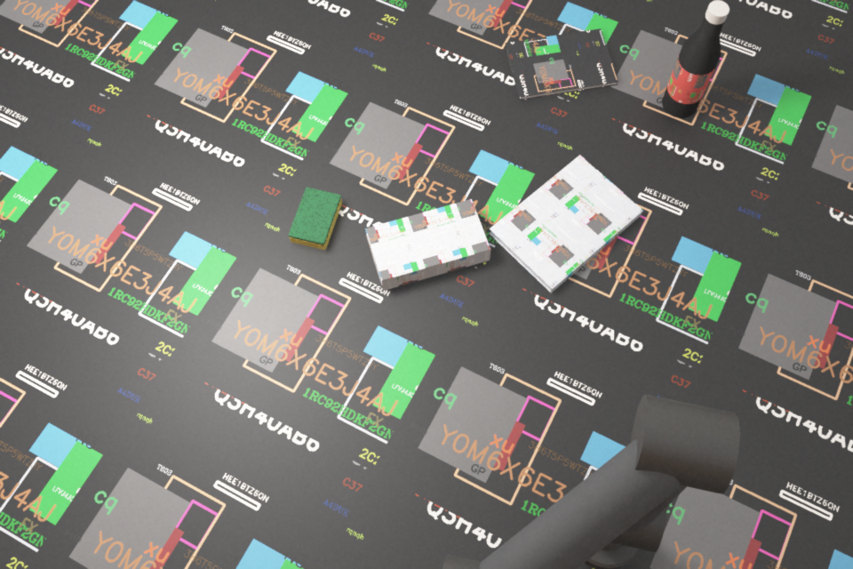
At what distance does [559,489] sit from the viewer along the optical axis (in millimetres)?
1222

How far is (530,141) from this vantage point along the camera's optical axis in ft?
4.78

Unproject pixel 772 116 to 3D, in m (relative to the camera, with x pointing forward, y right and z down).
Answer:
(1.470, 0.582, -0.281)

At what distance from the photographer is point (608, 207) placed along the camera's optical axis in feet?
4.55

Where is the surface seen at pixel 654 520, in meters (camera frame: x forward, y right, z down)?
(1.014, 0.264, 0.273)

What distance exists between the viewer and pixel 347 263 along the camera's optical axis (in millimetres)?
1371

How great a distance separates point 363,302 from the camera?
4.408 feet

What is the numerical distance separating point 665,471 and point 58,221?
1.06m

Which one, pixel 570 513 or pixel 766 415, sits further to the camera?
pixel 766 415

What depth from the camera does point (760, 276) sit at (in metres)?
1.35

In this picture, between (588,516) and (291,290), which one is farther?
(291,290)

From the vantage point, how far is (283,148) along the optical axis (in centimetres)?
146.1

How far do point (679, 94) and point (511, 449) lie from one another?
2.101ft

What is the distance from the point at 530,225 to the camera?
1.38 meters

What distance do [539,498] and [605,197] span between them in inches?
19.15

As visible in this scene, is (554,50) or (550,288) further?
(554,50)

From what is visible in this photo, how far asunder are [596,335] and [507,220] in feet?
0.75

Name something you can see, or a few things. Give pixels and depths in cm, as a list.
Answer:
- book [565, 223]: 137.5 cm
- sponge [315, 218]: 137.8 cm
